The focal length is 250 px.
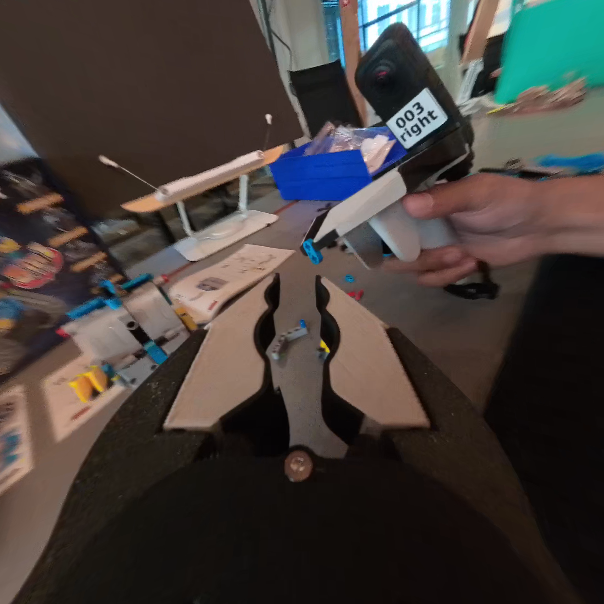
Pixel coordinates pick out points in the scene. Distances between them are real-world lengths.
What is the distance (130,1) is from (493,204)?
604 mm

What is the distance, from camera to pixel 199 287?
388 millimetres

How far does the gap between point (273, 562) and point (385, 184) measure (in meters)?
0.16

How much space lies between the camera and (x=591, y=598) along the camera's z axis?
9.6 centimetres

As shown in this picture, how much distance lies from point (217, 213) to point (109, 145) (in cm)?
279.9

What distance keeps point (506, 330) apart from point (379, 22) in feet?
22.92

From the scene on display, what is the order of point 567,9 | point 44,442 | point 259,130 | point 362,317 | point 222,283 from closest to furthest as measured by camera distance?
1. point 362,317
2. point 44,442
3. point 222,283
4. point 259,130
5. point 567,9

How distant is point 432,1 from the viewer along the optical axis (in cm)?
449.7

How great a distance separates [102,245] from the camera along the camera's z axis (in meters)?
0.40

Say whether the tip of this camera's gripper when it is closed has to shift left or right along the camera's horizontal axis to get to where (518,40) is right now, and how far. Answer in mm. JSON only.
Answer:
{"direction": "right", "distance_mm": 774}

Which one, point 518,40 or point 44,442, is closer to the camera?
point 44,442

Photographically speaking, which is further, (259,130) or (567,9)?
(567,9)

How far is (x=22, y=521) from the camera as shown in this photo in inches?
7.61

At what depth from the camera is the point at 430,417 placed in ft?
0.21

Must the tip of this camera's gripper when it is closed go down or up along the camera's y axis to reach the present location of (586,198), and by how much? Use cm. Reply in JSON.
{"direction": "up", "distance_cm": 5.8}

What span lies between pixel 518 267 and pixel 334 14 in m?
6.95

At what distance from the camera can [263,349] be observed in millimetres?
92

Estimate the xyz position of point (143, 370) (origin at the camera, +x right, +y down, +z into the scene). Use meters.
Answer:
(-0.122, 0.053, 0.196)

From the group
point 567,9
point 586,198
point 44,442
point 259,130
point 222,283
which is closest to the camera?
point 586,198

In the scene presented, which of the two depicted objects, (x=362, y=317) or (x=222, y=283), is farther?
(x=222, y=283)

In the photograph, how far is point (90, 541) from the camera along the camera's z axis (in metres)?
0.04

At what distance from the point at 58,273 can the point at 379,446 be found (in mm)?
479

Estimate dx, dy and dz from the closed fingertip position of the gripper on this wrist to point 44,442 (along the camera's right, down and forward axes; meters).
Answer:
(-0.251, 0.151, 0.095)

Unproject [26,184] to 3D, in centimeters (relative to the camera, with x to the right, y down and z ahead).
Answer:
(-34.2, -14.6, 31.5)

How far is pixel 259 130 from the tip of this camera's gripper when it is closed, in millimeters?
475

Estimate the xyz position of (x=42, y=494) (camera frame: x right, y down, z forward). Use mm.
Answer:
(-211, 156, 206)

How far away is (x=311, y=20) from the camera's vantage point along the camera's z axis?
438.2 cm
